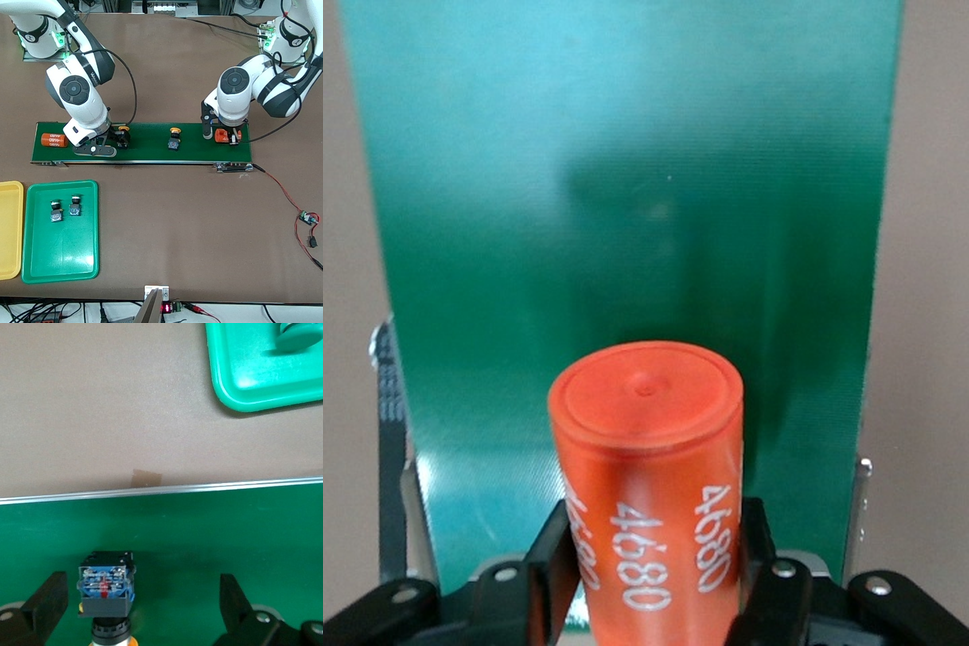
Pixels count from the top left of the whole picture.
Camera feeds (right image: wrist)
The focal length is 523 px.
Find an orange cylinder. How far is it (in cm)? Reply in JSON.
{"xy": [649, 499], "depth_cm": 11.1}
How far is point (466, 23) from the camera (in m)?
0.138
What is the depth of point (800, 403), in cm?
16.9
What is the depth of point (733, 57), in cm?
13.8
